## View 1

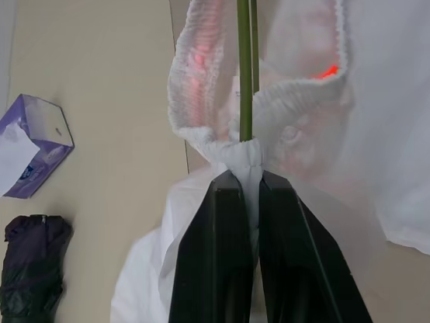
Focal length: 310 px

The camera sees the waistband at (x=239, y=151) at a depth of 8.3cm.
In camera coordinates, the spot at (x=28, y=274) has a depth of 33.6cm.
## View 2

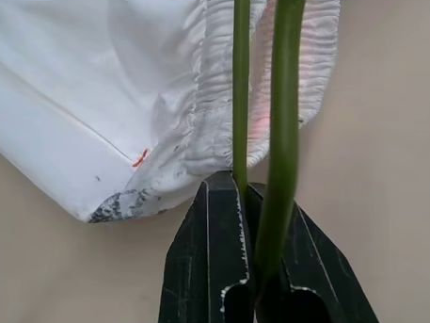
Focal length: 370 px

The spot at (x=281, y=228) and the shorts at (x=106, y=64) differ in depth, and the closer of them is the spot at (x=281, y=228).
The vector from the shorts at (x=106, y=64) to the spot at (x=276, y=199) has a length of 14.5cm.
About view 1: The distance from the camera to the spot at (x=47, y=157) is 40.0cm.
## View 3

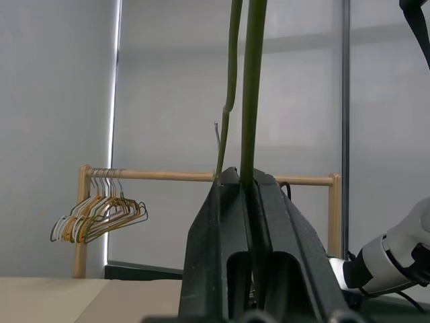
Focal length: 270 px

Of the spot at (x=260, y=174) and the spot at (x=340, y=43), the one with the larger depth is the spot at (x=340, y=43).
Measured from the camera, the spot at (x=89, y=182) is 81.5cm away.
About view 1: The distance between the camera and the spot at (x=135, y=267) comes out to 28.7cm.
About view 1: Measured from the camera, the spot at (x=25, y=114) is 39.6cm away.
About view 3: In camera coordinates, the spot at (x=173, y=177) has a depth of 83.1cm.
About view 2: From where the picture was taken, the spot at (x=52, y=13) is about 18.8cm away.
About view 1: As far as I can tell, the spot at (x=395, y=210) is 19.6cm from the camera.
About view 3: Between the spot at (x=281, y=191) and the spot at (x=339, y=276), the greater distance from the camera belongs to the spot at (x=339, y=276).
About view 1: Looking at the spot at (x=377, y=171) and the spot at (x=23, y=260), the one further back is the spot at (x=23, y=260).
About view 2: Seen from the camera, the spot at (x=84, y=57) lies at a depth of 18.2cm.
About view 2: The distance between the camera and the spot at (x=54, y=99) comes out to 17.4cm.
